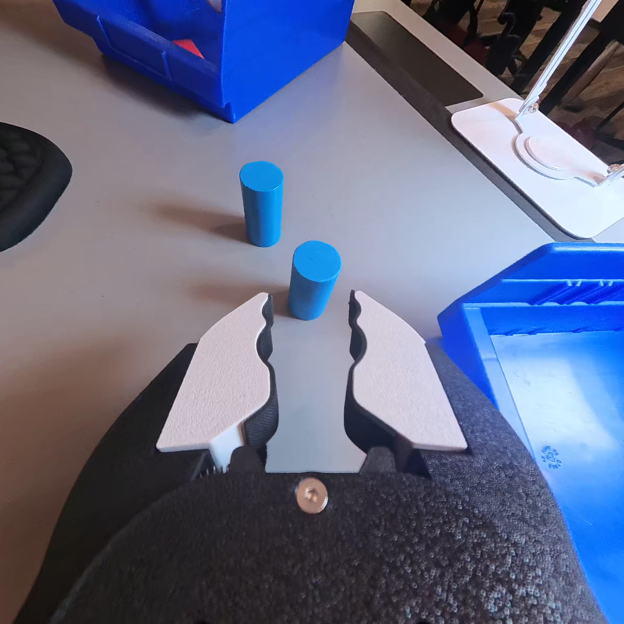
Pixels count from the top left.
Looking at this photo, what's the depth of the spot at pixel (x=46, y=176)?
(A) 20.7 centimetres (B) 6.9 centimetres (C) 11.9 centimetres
A
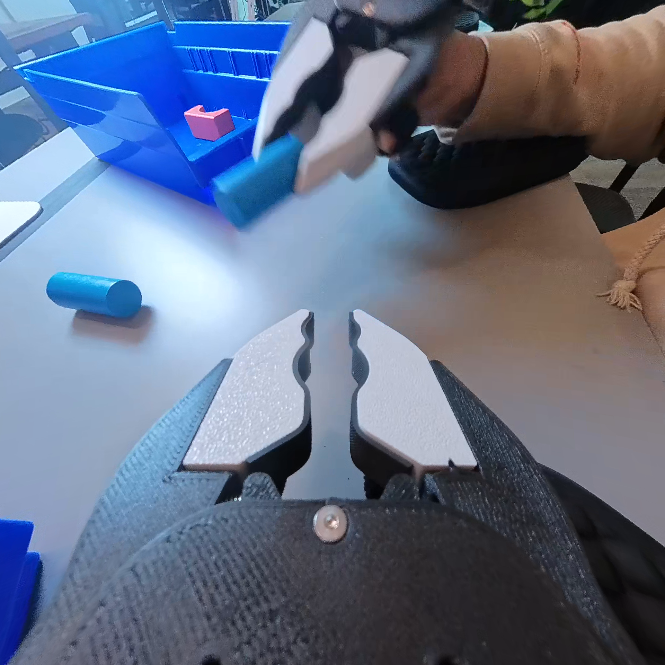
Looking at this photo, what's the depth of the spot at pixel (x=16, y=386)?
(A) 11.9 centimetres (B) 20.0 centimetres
B
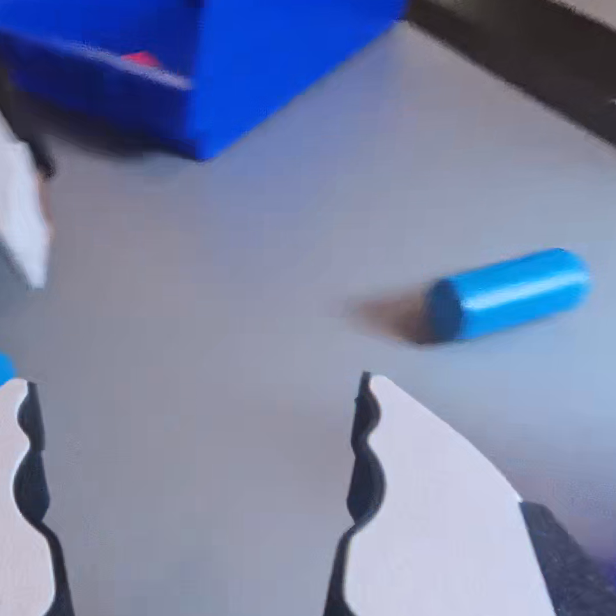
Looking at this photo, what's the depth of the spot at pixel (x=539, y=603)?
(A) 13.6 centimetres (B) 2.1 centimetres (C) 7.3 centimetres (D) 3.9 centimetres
C
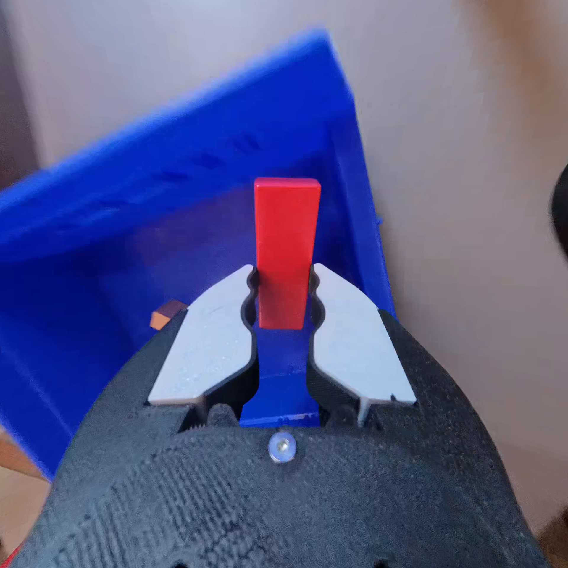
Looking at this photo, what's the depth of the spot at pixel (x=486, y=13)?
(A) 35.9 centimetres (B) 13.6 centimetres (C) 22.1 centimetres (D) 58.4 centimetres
B
